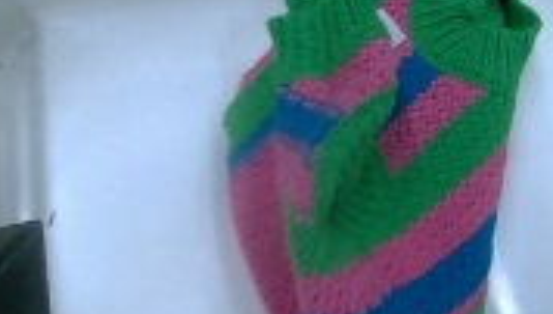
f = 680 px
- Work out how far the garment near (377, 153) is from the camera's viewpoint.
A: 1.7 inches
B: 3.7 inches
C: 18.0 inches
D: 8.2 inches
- D: 8.2 inches
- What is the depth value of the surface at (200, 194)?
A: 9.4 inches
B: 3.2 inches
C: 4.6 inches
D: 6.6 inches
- A: 9.4 inches
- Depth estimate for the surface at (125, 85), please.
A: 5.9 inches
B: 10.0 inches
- B: 10.0 inches
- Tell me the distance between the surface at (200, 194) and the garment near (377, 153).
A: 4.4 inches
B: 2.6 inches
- B: 2.6 inches
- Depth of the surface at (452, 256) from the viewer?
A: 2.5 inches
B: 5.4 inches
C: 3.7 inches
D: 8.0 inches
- D: 8.0 inches
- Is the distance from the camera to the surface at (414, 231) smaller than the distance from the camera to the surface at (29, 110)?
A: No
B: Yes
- B: Yes
